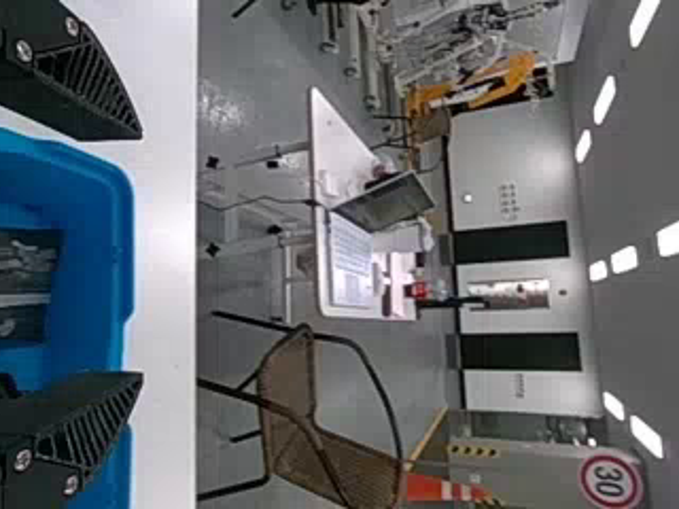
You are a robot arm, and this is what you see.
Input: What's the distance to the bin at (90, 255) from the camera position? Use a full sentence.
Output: Along the camera's viewing axis, the bin at (90, 255) is 1.2 ft out.
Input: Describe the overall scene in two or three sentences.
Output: The photo, turned on its side, shows a large indoor workspace with a grey floor, pale walls and bright ceiling lights. Two black gripper fingers reach in over a blue plastic container on a white surface. Beyond them are a white table with a computer on it, woven chairs and assorted equipment.
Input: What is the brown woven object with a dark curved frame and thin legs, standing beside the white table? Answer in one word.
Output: Chair
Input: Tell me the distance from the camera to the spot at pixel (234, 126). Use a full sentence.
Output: The spot at pixel (234, 126) appears at a camera distance of 7.2 ft.
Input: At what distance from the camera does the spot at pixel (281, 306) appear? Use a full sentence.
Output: Relative to the camera, the spot at pixel (281, 306) sits at a depth of 7.9 ft.
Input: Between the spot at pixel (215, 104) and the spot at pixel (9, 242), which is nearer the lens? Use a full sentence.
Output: Comparing the spot at pixel (9, 242) with the spot at pixel (215, 104), the nearer to the camera is the spot at pixel (9, 242).
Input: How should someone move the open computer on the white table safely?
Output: Unplug any attached cable, close the lid gently and lift it by its base with both hands.
